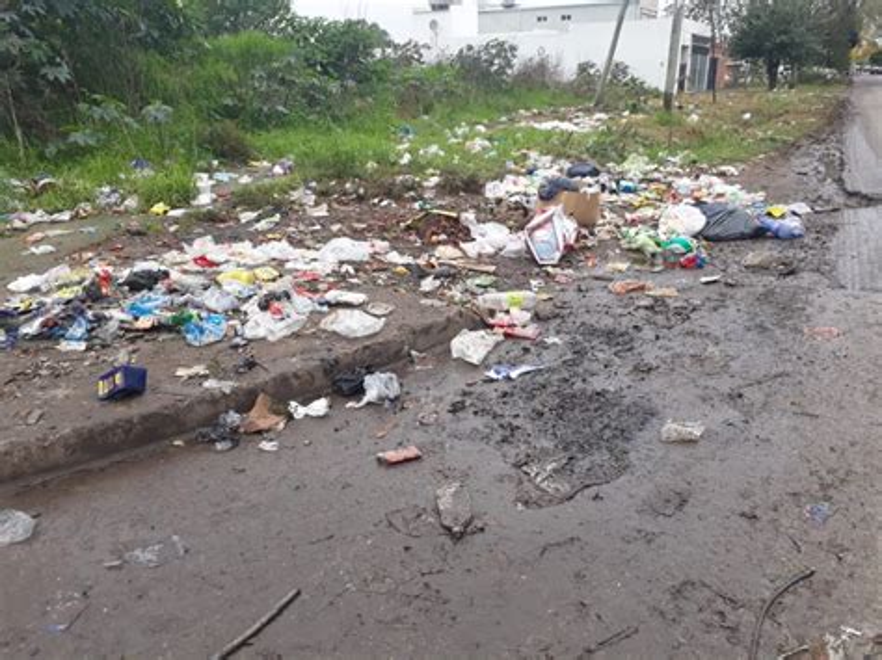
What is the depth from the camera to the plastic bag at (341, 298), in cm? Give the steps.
Edges: (321, 298), (368, 299)
True span across the line of sight ≈ 27.0 cm
Span in pixels = √((368 − 321)² + (299 − 298)²) = 47 px
Focal length ≈ 670 px
Distance = focal length × true span / span in pixels = 670 × 27.0 / 47 = 384.9 cm
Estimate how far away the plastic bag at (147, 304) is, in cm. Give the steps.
Edges: (125, 310), (170, 299)
True span across the line of sight ≈ 25.2 cm
Span in pixels = √((170 − 125)² + (310 − 299)²) = 46 px
Distance = focal length × true span / span in pixels = 670 × 25.2 / 46 = 367.0 cm
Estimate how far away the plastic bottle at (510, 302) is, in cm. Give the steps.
Edges: (476, 302), (537, 299)
True span across the line of sight ≈ 37.2 cm
Span in pixels = √((537 − 476)² + (302 − 299)²) = 61 px
Distance = focal length × true span / span in pixels = 670 × 37.2 / 61 = 408.6 cm
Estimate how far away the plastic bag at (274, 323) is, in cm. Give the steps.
Edges: (241, 329), (306, 321)
True span across the line of sight ≈ 33.3 cm
Span in pixels = √((306 − 241)² + (329 − 321)²) = 65 px
Distance = focal length × true span / span in pixels = 670 × 33.3 / 65 = 343.2 cm
